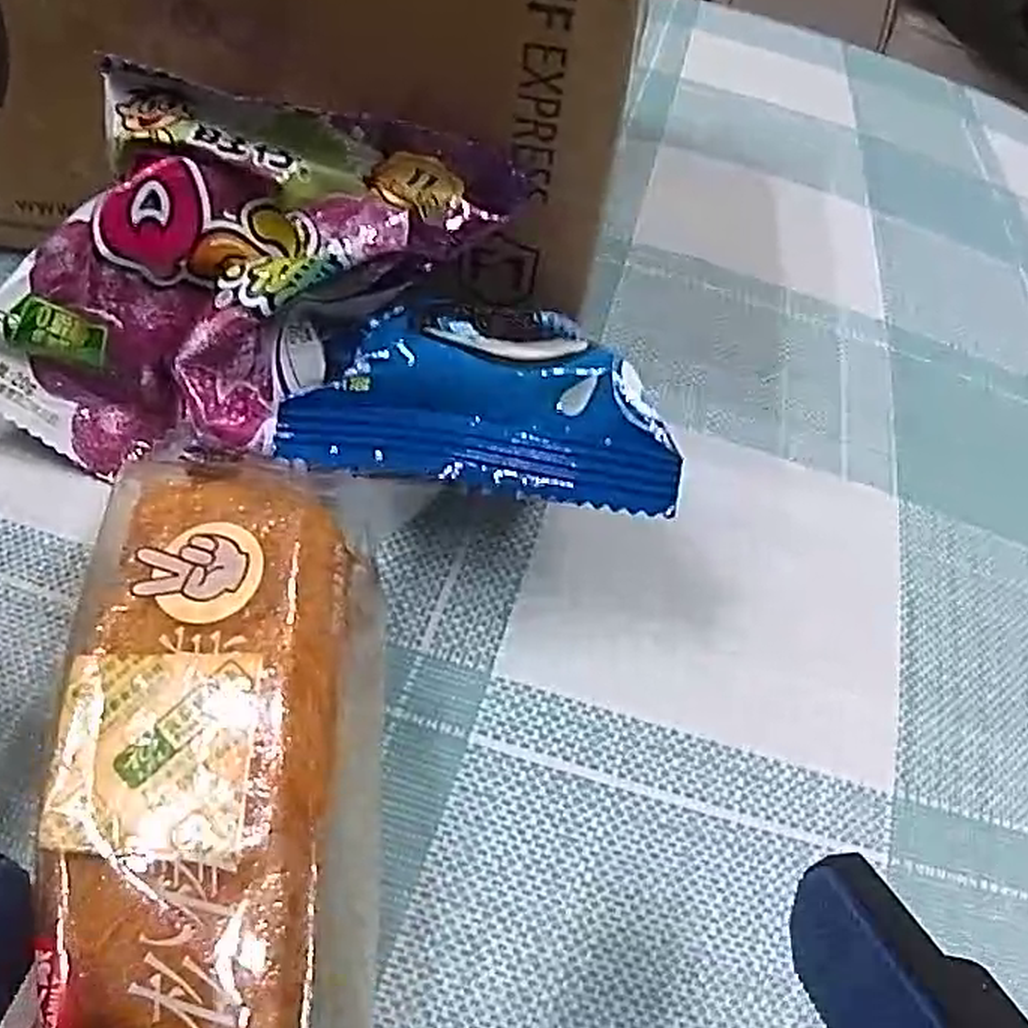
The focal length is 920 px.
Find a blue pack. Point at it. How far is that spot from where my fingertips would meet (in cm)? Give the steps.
Where the fingertips would meet: at (421, 862), depth ≈ 12.9 cm
Blue pack: at (449, 392), depth ≈ 14.6 cm
Forward = object depth - fingertip depth = 14.6 - 12.9 = 1.7 cm
Right of the fingertips ≈ 0.5 cm
Down from the fingertips ≈ -7.1 cm
Straight-line distance = √(forward² + right² + down²) = √(1.7² + 0.5² + (-7.1)²) = 7.3 cm
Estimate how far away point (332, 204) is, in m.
0.164
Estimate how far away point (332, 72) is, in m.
0.156
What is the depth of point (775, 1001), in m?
0.123
